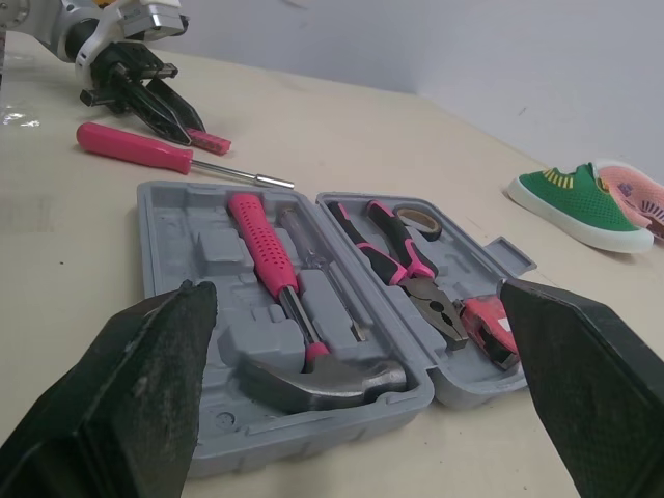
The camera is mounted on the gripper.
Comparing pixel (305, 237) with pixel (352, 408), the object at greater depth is pixel (305, 237).
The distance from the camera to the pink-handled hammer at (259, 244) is 9.8 inches.
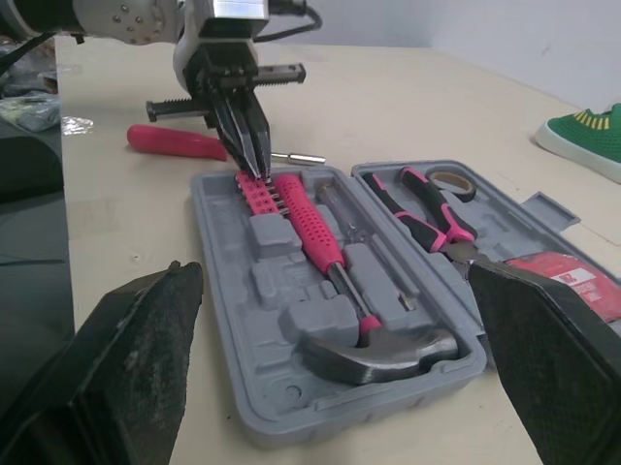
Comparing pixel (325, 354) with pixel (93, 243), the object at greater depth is pixel (93, 243).
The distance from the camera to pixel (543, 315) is 2.7 inches.
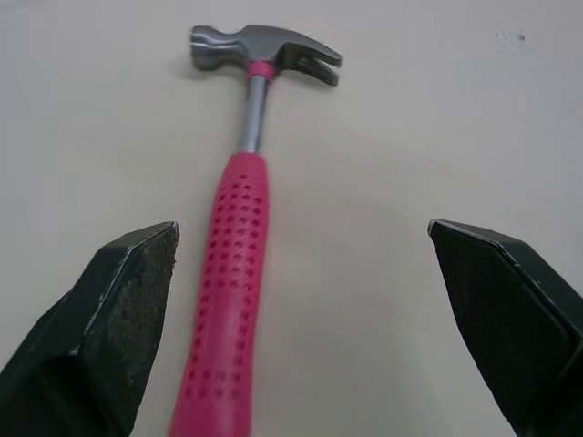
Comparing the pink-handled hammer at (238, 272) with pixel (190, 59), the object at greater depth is pixel (190, 59).
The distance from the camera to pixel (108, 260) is 2.6 inches.
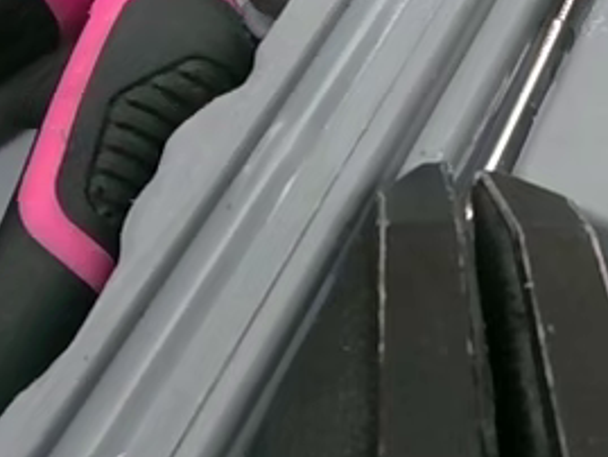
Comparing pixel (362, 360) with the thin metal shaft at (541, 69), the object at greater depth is the thin metal shaft at (541, 69).
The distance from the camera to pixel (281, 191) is 3.7 inches.
